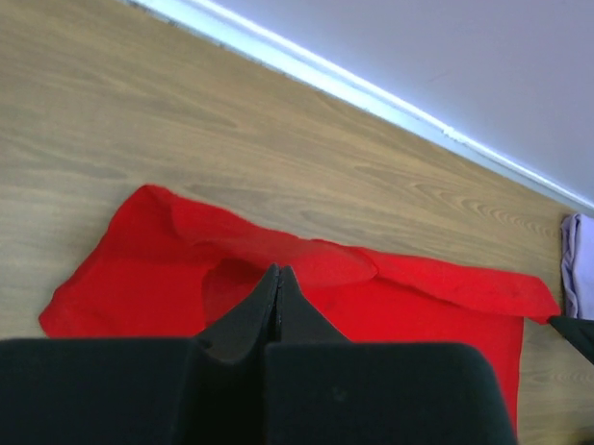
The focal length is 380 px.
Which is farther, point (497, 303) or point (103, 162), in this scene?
point (497, 303)

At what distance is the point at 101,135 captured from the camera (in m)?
0.31

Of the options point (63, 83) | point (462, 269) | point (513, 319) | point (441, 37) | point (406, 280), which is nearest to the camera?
point (63, 83)

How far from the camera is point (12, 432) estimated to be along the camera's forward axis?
28 mm

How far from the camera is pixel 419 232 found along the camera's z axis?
0.49 meters

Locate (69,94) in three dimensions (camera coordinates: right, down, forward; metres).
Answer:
(-0.185, -0.104, 0.303)

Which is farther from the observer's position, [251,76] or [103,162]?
[251,76]

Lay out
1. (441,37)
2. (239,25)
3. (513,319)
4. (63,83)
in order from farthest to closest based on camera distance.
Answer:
1. (513,319)
2. (239,25)
3. (441,37)
4. (63,83)

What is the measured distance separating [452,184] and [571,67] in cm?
19.7

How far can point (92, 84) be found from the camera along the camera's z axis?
0.31 meters

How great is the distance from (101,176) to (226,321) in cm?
27.4

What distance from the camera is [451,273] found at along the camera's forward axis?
0.50m

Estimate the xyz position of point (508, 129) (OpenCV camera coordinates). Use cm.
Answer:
(28.4, -12.5, 50.4)

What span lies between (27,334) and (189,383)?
32.0cm

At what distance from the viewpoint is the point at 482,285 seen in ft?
1.74

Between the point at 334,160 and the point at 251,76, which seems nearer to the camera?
the point at 251,76

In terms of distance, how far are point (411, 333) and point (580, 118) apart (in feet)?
1.06

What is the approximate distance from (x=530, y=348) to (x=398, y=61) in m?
0.50

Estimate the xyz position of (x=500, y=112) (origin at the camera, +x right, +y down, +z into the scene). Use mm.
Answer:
(254, -137, 469)

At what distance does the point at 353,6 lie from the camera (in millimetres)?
335

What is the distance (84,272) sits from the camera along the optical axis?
11.73 inches

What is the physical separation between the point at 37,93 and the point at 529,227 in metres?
0.68

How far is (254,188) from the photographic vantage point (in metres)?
0.38
